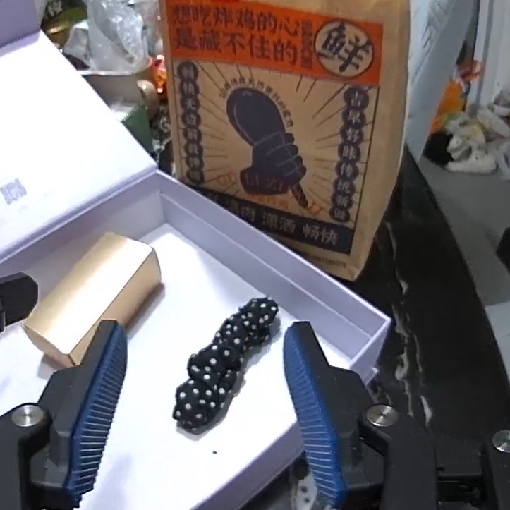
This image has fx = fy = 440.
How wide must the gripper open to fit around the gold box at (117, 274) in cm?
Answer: 5.3 cm
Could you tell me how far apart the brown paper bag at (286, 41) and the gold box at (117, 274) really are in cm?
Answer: 18.4 cm
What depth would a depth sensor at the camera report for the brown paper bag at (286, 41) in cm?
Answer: 23.2 cm
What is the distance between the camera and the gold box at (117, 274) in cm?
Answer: 29.0 cm
